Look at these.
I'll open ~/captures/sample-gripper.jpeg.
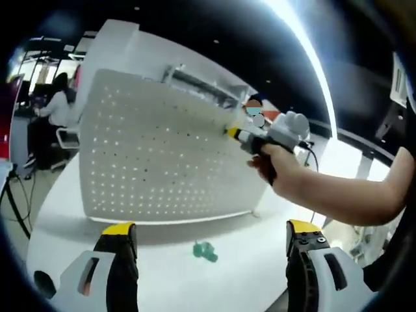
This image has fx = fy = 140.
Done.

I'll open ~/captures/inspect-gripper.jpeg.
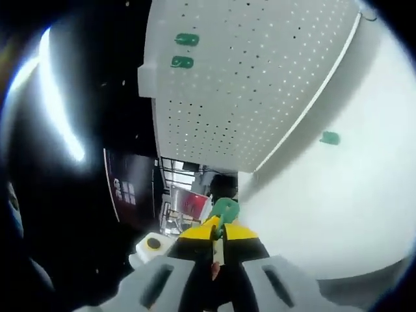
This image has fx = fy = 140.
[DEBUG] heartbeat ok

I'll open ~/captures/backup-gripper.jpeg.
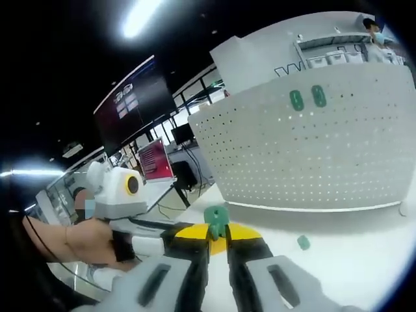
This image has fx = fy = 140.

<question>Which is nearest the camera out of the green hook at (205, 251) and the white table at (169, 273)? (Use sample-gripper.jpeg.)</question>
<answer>Pretty sure it's the white table.</answer>
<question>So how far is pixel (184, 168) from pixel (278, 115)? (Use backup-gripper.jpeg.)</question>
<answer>Straight line: 261.4cm.</answer>
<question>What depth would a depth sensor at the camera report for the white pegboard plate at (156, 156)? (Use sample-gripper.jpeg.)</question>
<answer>Depth: 29.6cm.</answer>
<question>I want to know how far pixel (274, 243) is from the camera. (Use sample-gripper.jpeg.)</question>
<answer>43.6cm from the camera.</answer>
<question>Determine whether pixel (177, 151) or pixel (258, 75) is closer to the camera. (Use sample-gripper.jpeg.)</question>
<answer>Pixel (177, 151) sits closer.</answer>
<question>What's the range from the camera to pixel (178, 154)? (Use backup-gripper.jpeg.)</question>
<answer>Roughly 288.8cm.</answer>
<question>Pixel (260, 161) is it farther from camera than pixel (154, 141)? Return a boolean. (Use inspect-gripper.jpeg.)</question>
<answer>False</answer>
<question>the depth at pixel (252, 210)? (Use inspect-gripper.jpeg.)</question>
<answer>Its depth is about 49.1cm.</answer>
